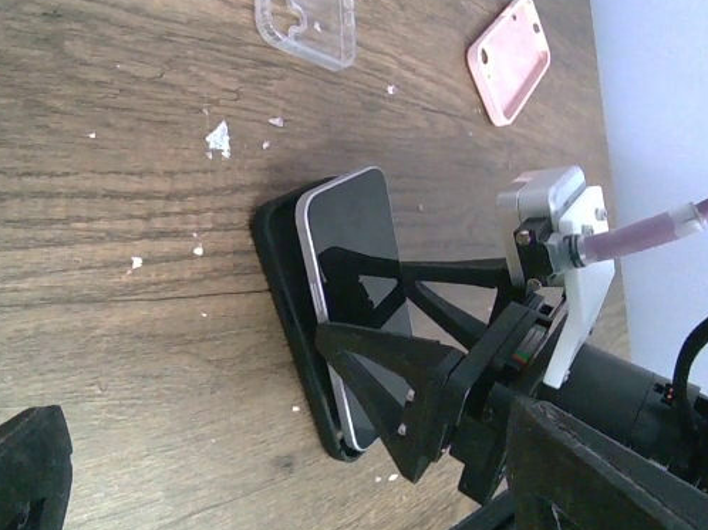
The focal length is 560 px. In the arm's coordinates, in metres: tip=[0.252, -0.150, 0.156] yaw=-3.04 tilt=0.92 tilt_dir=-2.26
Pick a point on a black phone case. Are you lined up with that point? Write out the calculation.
Black phone case: pixel (273, 228)
Spot straight below the gripper: (12, 378)
Gap right in the image ≈ 0.117 m
Gap up in the image ≈ 0.067 m
Image right, in the arm's axes = (cos(yaw), sin(yaw)) = (cos(-3.04), sin(-3.04)) = (-0.995, -0.101)
Image up, in the arm's axes = (-sin(yaw), cos(yaw)) = (0.101, -0.995)
Move = gap right × image right + gap up × image up = 0.117 × (-0.995, -0.101) + 0.067 × (0.101, -0.995) = (-0.110, -0.078) m
Target = tip + move = (0.252, -0.150) + (-0.110, -0.078) = (0.142, -0.228) m
Length of the move = √((-0.110)² + (-0.078)²) = 0.135 m
Lined up (within 0.02 m)? 0.135 ≥ 0.02, so no
